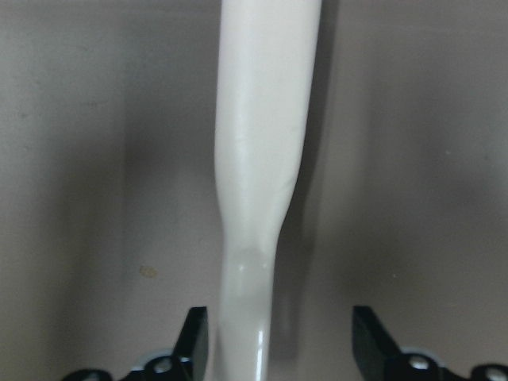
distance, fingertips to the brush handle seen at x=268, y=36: 0.12 m.
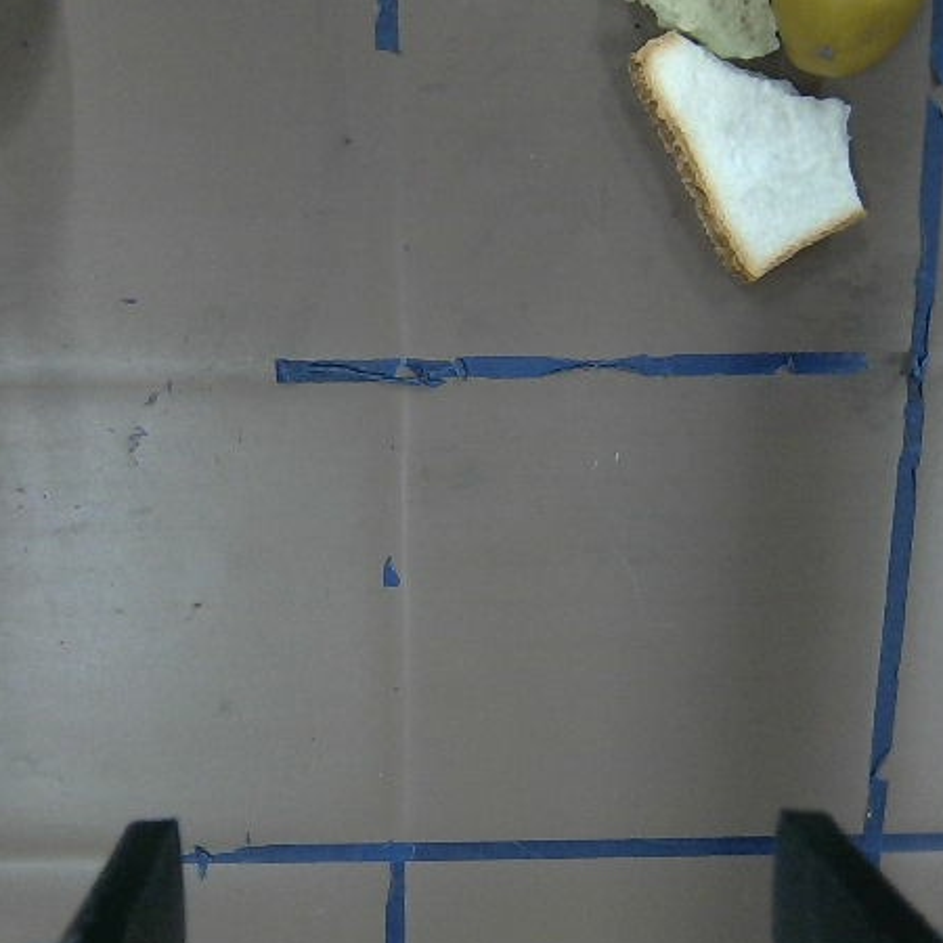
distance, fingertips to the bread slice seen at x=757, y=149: 0.35 m.
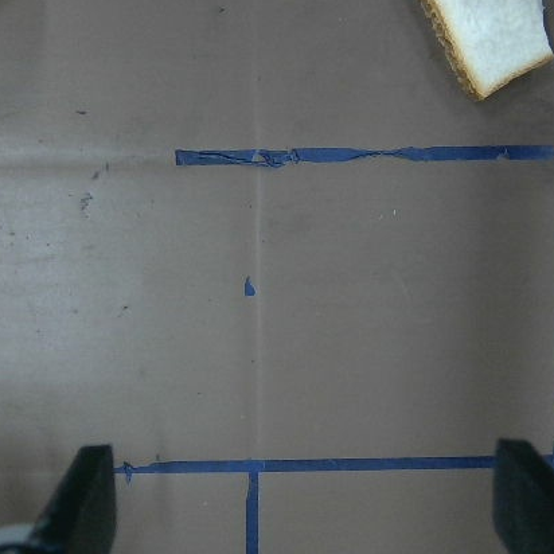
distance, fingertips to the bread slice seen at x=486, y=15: 0.35 m.
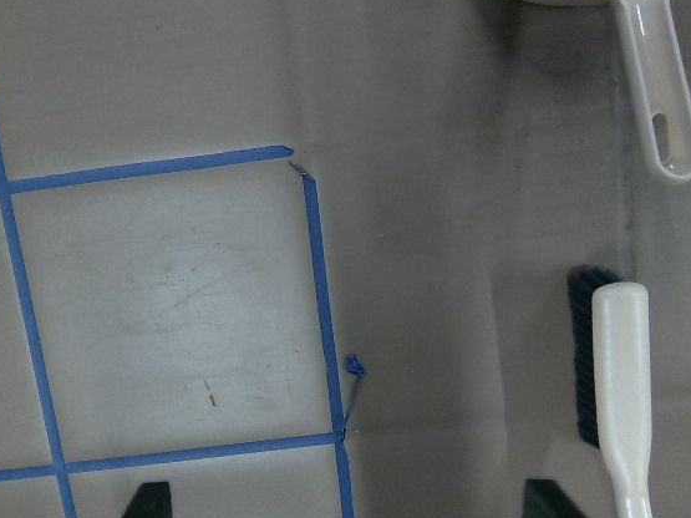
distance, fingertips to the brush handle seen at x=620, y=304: 0.33 m.
